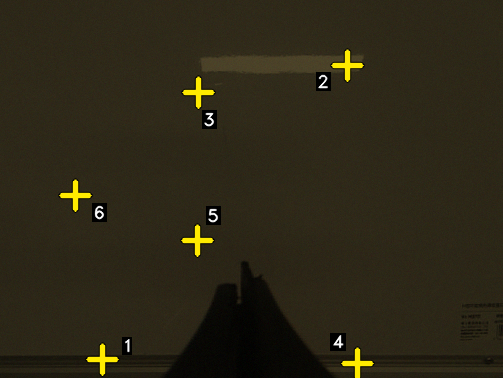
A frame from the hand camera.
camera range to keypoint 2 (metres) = 0.289
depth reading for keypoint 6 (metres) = 0.303
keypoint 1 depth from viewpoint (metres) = 0.326
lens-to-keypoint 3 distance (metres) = 0.292
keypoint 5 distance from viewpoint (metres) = 0.309
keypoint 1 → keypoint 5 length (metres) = 0.108
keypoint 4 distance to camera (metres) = 0.325
